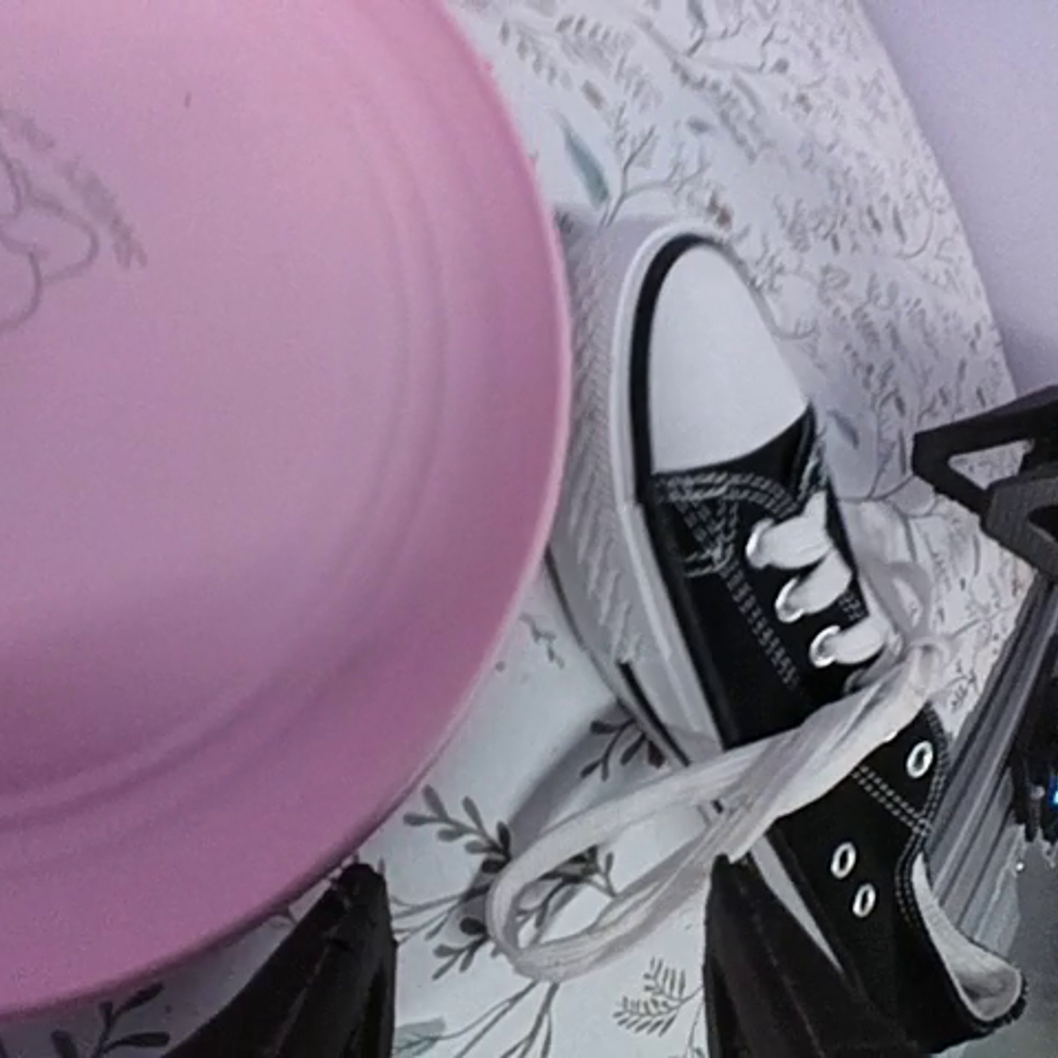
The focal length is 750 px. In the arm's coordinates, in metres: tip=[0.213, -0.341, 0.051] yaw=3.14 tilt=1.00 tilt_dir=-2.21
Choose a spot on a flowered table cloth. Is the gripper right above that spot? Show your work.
Flowered table cloth: pixel (757, 120)
Going straight down, the gripper lands at: (404, 863)
Error right in the picture ~ 0.144 m
Error up in the picture ~ 0.266 m
Picture right, in the arm's axes = (cos(yaw), sin(yaw)) = (cos(3.14), sin(3.14)) = (-1.000, 0.002)
Picture up, in the arm's axes = (-sin(yaw), cos(yaw)) = (-0.002, -1.000)
Move = error right * picture right + error up * picture up = 0.144 * (-1.000, 0.002) + 0.266 * (-0.002, -1.000) = (-0.145, -0.266) m
Goal = tip + move = (0.213, -0.341) + (-0.145, -0.266) = (0.068, -0.607) m
Distance to move = sqrt((-0.145)**2 + (-0.266)**2) = 0.303 m
Lined up (within 0.02 m)? 0.303 >= 0.02, so no
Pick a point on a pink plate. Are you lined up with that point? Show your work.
Pink plate: pixel (208, 336)
Going straight down, the gripper lands at: (404, 863)
Error right in the picture ~ -0.045 m
Error up in the picture ~ 0.083 m
Picture right, in the arm's axes = (cos(yaw), sin(yaw)) = (cos(3.14), sin(3.14)) = (-1.000, 0.002)
Picture up, in the arm's axes = (-sin(yaw), cos(yaw)) = (-0.002, -1.000)
Move = error right * picture right + error up * picture up = -0.045 * (-1.000, 0.002) + 0.083 * (-0.002, -1.000) = (0.045, -0.083) m
Goal = tip + move = (0.213, -0.341) + (0.045, -0.083) = (0.258, -0.424) m
Distance to move = sqrt(0.045**2 + (-0.083)**2) = 0.094 m
Lined up (within 0.02 m)? 0.094 >= 0.02, so no
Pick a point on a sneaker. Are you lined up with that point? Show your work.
Sneaker: pixel (776, 673)
Going straight down, the gripper lands at: (404, 863)
Error right in the picture ~ 0.070 m
Error up in the picture ~ 0.035 m
Picture right, in the arm's axes = (cos(yaw), sin(yaw)) = (cos(3.14), sin(3.14)) = (-1.000, 0.002)
Picture up, in the arm's axes = (-sin(yaw), cos(yaw)) = (-0.002, -1.000)
Move = error right * picture right + error up * picture up = 0.070 * (-1.000, 0.002) + 0.035 * (-0.002, -1.000) = (-0.070, -0.035) m
Goal = tip + move = (0.213, -0.341) + (-0.070, -0.035) = (0.143, -0.376) m
Distance to move = sqrt((-0.070)**2 + (-0.035)**2) = 0.078 m
Lined up (within 0.02 m)? 0.078 >= 0.02, so no
